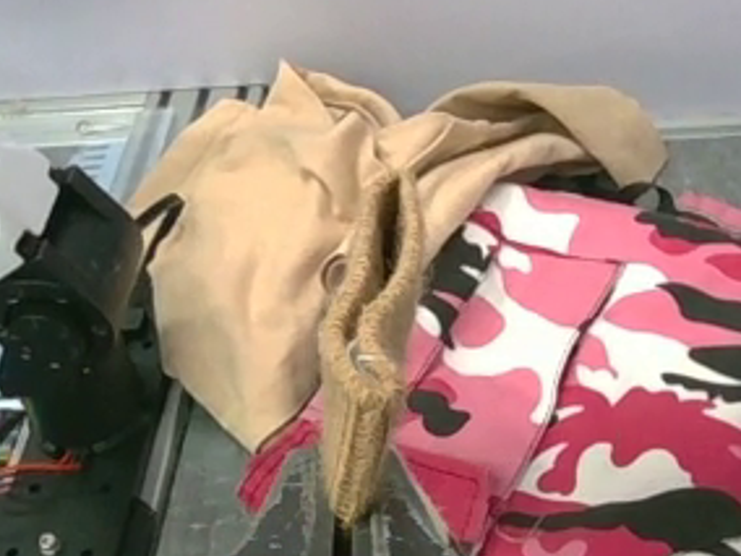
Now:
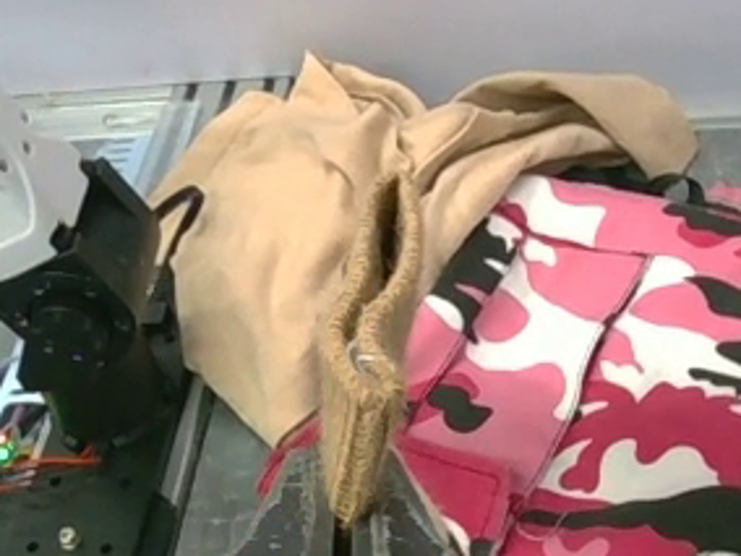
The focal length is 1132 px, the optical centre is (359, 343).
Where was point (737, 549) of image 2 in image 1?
[710, 549]
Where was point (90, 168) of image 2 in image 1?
[60, 176]
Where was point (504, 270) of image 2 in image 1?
[480, 277]
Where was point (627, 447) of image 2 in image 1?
[602, 450]
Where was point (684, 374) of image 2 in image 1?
[657, 379]
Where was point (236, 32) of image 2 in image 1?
[208, 40]
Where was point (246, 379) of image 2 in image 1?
[225, 385]
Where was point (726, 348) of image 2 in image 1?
[697, 353]
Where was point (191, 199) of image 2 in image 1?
[171, 205]
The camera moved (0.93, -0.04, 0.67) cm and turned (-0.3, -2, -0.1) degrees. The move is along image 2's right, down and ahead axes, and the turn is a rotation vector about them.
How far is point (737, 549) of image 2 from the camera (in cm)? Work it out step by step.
In image 1: (710, 549)
Lens distortion: small
With the camera's turn undone = (710, 549) rotated by (0.3, 2, 0.1) degrees = (753, 546)
Disparity in x = 753 − 737 = 16 px
Pixels from centre = 753 − 359 = 394 px
Depth = (focal length × move right − pixels from centre × move ahead) ÷ disparity = (1132 × 0.93 − 394 × 0.67) ÷ 16 = (1052.76 − 263.98) ÷ 16 = 788.78 ÷ 16 = 49.3 cm
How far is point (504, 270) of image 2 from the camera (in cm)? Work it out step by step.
In image 1: (480, 277)
Lens distortion: small
With the camera's turn undone = (480, 277) rotated by (0.3, 2, 0.1) degrees = (520, 271)
Disparity in x = 520 − 504 = 16 px
Pixels from centre = 520 − 359 = 161 px
Depth = (focal length × move right − pixels from centre × move ahead) ÷ disparity = (1132 × 0.93 − 161 × 0.67) ÷ 16 = (1052.76 − 107.87) ÷ 16 = 944.89 ÷ 16 = 59.1 cm
